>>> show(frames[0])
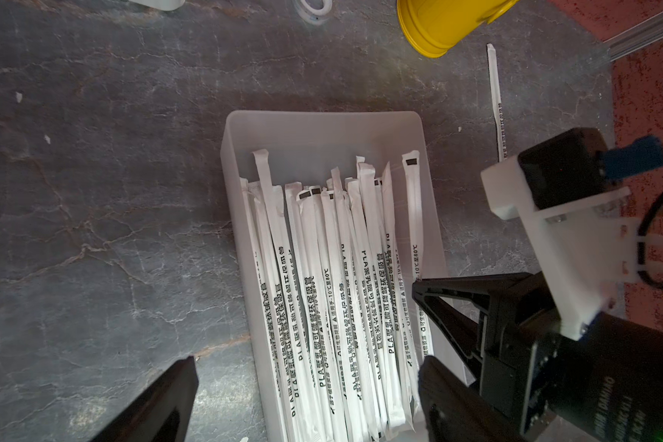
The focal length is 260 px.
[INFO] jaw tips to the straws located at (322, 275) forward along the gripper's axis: 12.7 centimeters
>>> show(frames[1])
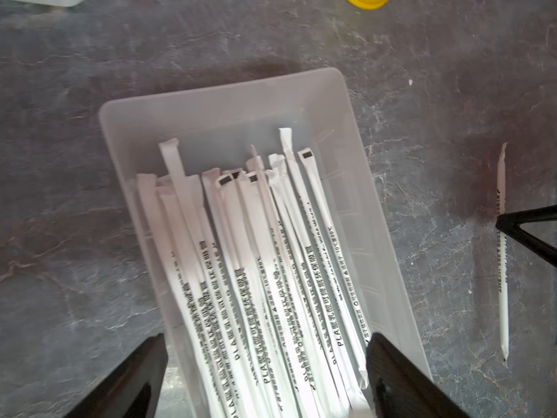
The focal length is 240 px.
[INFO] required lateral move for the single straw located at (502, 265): right
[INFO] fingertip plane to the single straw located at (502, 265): 18.5 centimeters
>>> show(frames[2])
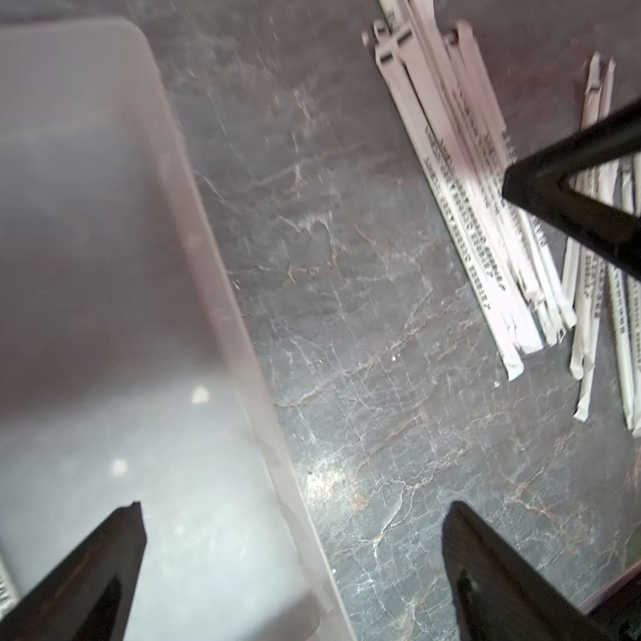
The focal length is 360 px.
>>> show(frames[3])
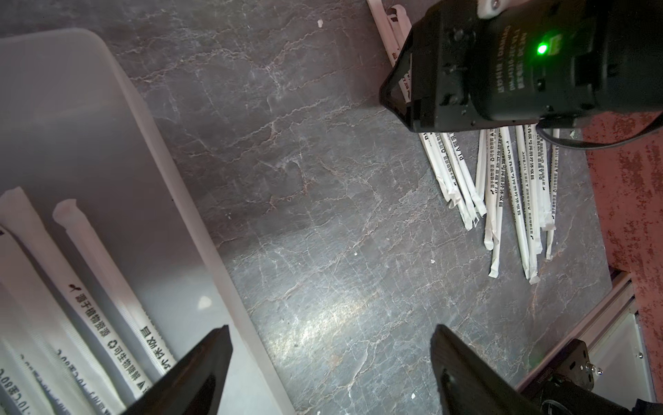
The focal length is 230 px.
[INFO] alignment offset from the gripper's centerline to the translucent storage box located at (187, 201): 10.0 centimeters to the left, then 1.7 centimeters up
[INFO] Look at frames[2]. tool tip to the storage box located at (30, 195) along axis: 11.0 centimeters
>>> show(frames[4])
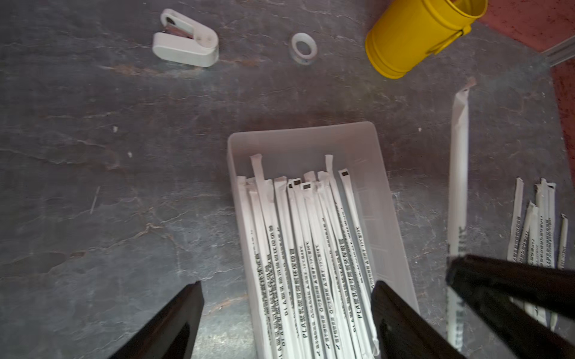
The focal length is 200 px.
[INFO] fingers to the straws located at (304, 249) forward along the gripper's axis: 11.9 centimeters
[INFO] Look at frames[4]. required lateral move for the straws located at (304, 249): right
